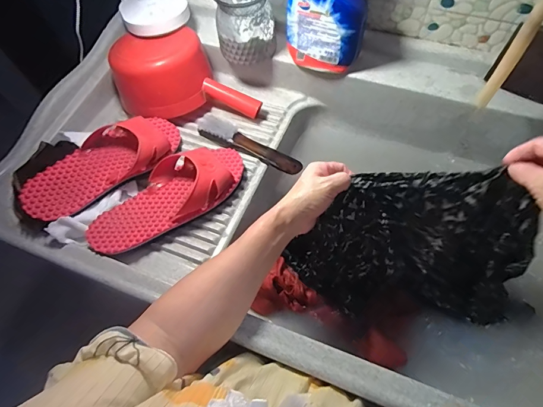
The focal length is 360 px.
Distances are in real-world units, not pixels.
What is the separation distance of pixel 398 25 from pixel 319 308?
1.643ft

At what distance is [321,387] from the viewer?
0.419 metres

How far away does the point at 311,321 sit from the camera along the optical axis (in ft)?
1.885

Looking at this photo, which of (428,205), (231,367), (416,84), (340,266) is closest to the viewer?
(231,367)

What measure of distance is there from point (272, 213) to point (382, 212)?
6.26 inches

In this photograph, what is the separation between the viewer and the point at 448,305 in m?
0.557

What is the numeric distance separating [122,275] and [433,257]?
0.443m

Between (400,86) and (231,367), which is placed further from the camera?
(400,86)

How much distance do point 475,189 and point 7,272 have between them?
130.0 centimetres

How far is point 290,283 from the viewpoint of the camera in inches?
22.97

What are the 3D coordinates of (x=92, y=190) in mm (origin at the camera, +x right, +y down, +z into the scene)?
(-276, -21, 549)

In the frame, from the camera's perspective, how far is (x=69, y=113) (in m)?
0.634

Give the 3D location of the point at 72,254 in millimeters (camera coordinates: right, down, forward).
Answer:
(-282, 73, 506)

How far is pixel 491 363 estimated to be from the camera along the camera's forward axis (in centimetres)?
53.0

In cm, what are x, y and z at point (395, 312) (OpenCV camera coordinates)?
(19.7, 17.3, 56.5)

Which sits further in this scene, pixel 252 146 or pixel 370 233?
pixel 252 146

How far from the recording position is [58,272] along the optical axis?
48.10 inches

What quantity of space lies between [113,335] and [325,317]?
0.343 meters

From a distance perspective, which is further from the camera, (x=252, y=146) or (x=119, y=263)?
(x=252, y=146)

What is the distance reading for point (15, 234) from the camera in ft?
1.713

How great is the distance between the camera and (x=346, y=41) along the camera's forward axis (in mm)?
578

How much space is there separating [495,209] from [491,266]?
9.8cm

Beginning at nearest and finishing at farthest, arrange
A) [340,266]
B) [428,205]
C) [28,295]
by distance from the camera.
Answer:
1. [428,205]
2. [340,266]
3. [28,295]
